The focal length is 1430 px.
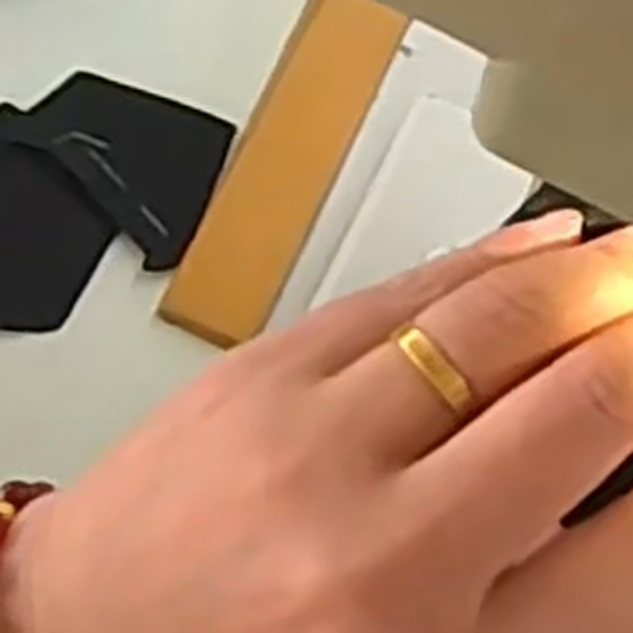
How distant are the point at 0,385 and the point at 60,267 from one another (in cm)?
4.1

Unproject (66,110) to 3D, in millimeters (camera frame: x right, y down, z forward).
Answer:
(-84, -69, 475)

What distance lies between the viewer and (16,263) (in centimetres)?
45.5

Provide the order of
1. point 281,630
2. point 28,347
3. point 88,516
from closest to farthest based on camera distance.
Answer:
1. point 281,630
2. point 88,516
3. point 28,347

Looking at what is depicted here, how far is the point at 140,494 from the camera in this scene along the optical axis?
240mm

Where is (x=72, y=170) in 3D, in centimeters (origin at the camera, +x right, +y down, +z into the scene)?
(-7.9, -4.8, 46.1)

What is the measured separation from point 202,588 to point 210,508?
1.2cm

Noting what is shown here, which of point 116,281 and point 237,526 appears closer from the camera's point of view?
point 237,526

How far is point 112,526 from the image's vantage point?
0.799 ft

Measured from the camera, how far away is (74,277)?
45.5 cm

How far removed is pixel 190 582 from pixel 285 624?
2.0 centimetres

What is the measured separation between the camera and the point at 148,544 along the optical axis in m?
0.236

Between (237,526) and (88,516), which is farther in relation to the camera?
(88,516)

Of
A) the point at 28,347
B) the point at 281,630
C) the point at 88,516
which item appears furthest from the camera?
the point at 28,347

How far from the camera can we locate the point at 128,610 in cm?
23.8

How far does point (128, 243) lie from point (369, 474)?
0.838 ft

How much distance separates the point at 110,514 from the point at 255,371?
36mm

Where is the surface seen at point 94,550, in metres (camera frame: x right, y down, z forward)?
(-0.038, 0.040, 0.246)

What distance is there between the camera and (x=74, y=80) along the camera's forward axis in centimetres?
48.0

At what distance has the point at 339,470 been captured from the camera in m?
0.219

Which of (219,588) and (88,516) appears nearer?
(219,588)

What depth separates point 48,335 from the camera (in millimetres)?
452

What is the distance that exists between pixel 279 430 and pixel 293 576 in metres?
0.023
